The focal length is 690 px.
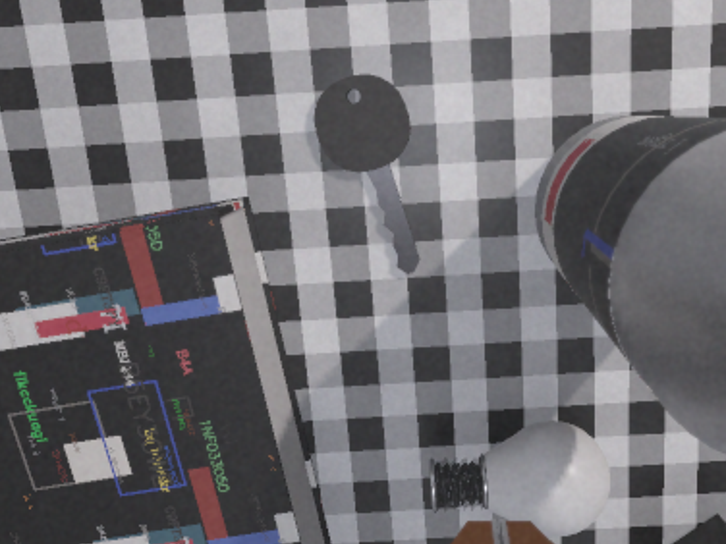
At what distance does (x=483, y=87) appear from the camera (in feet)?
0.66

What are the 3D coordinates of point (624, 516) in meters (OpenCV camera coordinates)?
(0.090, 0.084, 0.227)

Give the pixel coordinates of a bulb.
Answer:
[531,479]

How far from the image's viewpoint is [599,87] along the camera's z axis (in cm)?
19.7

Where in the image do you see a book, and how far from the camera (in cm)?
(60, 481), 20.8 cm

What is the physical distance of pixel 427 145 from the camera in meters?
0.21

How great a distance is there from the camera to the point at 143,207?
219 millimetres

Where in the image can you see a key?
[369,145]

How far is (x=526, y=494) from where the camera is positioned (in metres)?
0.20

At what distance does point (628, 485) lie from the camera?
224 mm

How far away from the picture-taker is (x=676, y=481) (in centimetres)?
22.2

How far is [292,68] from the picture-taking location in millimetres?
205
